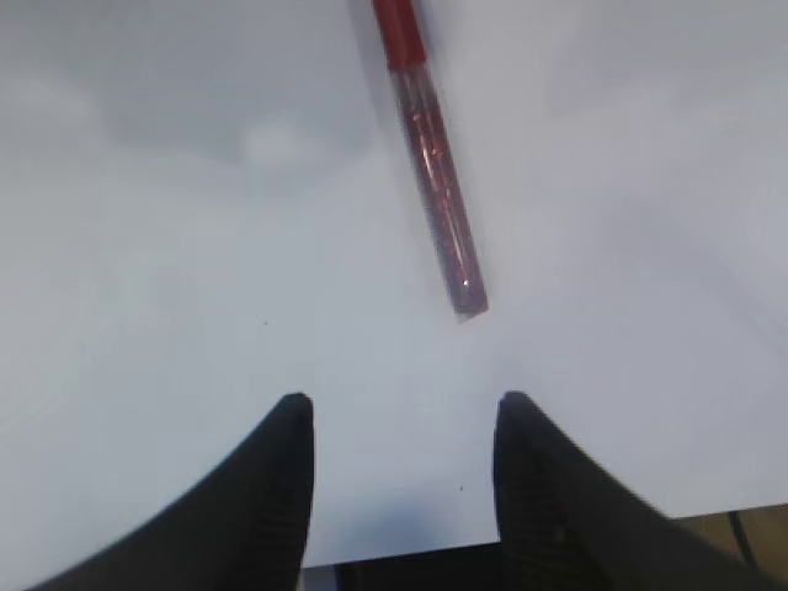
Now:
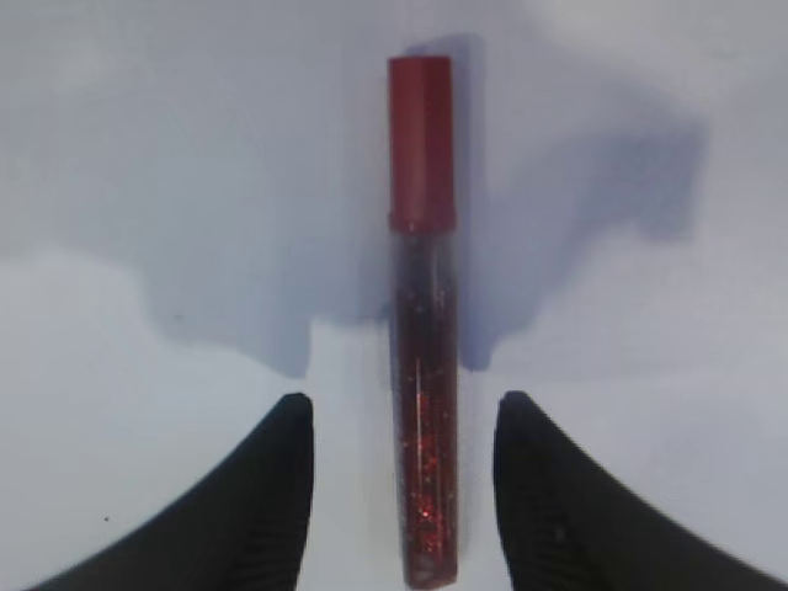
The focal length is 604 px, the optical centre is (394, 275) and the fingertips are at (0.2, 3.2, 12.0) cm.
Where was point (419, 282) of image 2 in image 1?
[414, 99]
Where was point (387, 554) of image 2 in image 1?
[440, 302]
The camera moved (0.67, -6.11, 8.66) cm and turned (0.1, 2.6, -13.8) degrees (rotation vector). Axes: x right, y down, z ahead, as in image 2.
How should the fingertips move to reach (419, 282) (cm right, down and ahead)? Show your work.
Same point in image 1: (414, 99)
Lens distortion: small
With the camera's turn undone = (414, 99) rotated by (-0.1, -2.6, 13.8) degrees = (428, 107)
Parallax in y = 107 − 282 = -175 px
Pixels from centre = 107 − 275 = -168 px
Depth = (focal length × move down − pixels from centre × move ahead) ÷ parallax = (604 × (-6.11) − (-168) × 8.66) ÷ (-175) = (-3690.44 − (-1454.88)) ÷ (-175) = -2235.56 ÷ (-175) = 12.8 cm
Right of the camera = (x − centre x) × depth ÷ focal length = (419 − 394) × 12.8 ÷ 604 = 0.5 cm
Down from the camera = (y − centre y) × depth ÷ focal length = (282 − 275) × 12.8 ÷ 604 = 0.1 cm
From the fingertips = (right, down, depth) − fingertips = (0.5, 0.1, 12.8) − (0.2, 3.2, 12.0) = (0.3, -3.1, 0.8) cm
Between the fingers? no
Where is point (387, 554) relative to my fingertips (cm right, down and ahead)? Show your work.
Same point in image 1: (440, 302)
Lens distortion: small
With the camera's turn undone = (440, 302) rotated by (-0.1, -2.6, 13.8) degrees = (405, 310)
Parallax in y = 310 − 554 = -244 px
Pixels from centre = 310 − 275 = 35 px
Depth = (focal length × move down − pixels from centre × move ahead) ÷ parallax = (604 × (-6.11) − 35 × 8.66) ÷ (-244) = (-3690.44 − 303.1) ÷ (-244) = -3993.54 ÷ (-244) = 16.4 cm
Right of the camera = (x − centre x) × depth ÷ focal length = (387 − 394) × 16.4 ÷ 604 = -0.2 cm
Down from the camera = (y − centre y) × depth ÷ focal length = (554 − 275) × 16.4 ÷ 604 = 7.6 cm
From the fingertips = (right, down, depth) − fingertips = (-0.2, 7.6, 16.4) − (0.2, 3.2, 12.0) = (-0.4, 4.4, 4.4) cm
Between the fingers? no
